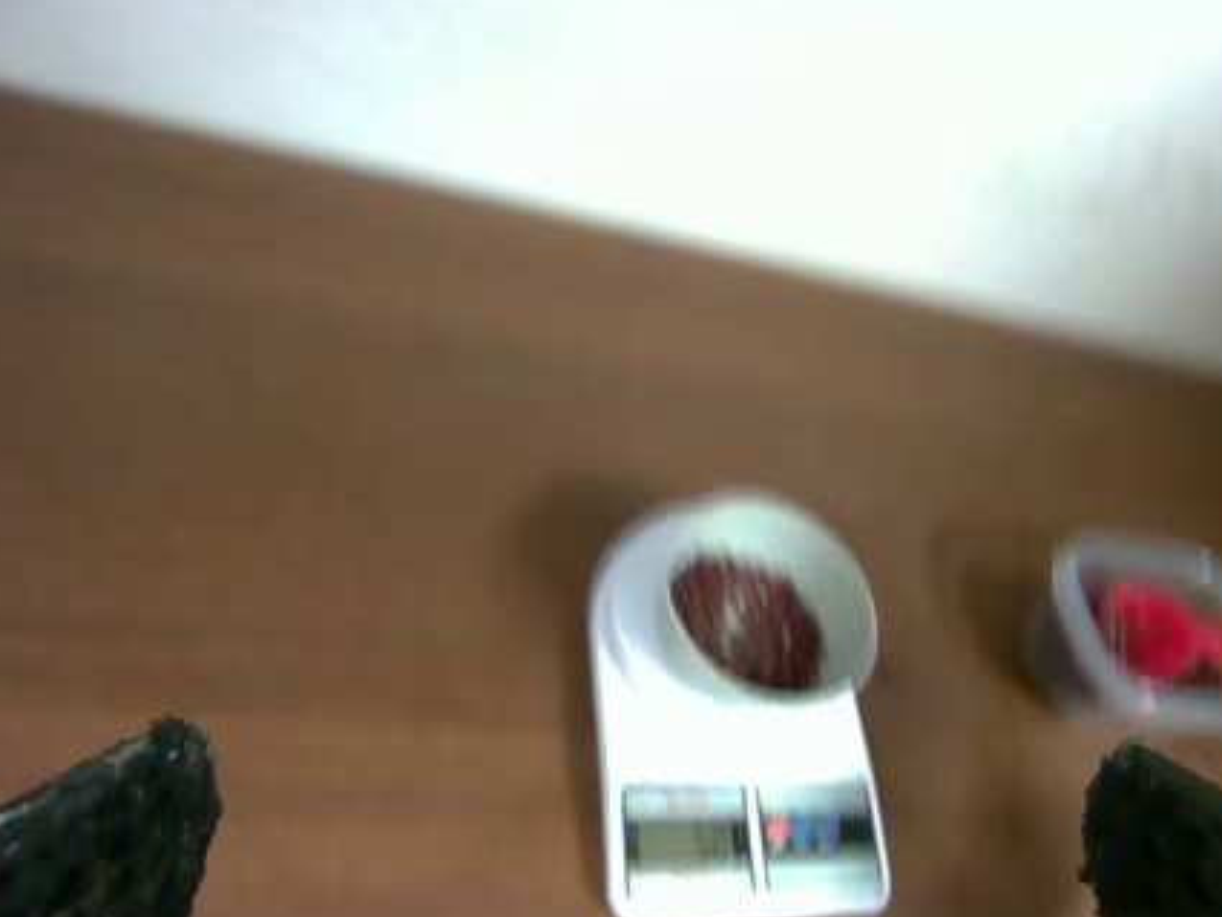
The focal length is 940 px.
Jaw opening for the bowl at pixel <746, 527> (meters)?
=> 0.120 m
